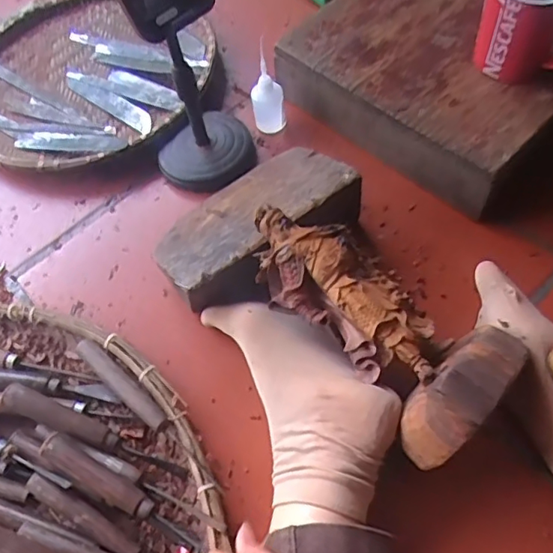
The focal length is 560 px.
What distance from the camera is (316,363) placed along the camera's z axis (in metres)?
0.450

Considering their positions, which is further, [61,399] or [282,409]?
[61,399]

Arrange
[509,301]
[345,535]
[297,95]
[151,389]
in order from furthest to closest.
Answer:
[297,95] → [151,389] → [509,301] → [345,535]

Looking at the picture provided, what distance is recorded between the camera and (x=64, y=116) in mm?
711

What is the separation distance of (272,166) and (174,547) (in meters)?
0.375

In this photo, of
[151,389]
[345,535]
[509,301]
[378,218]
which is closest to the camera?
[345,535]

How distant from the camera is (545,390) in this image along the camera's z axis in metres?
0.440

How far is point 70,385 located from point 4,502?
10.7 cm

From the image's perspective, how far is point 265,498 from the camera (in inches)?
18.16

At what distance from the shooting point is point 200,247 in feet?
1.706

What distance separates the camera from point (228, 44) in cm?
76.2

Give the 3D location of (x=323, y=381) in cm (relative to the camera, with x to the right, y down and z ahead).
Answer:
(3.7, 8.2, 43.7)

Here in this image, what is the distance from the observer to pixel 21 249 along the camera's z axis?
614mm

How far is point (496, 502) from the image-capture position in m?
0.438

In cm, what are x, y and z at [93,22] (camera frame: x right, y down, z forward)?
(-26.4, -36.6, 80.2)

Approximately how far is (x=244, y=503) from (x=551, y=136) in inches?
26.40

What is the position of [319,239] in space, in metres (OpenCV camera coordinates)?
(0.036, -0.031, 0.460)

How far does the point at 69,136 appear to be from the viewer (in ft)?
2.254

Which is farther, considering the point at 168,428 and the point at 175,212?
the point at 175,212

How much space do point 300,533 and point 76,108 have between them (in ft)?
1.918

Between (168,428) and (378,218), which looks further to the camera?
(378,218)

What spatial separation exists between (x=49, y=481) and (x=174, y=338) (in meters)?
0.167

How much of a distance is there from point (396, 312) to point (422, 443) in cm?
10.1
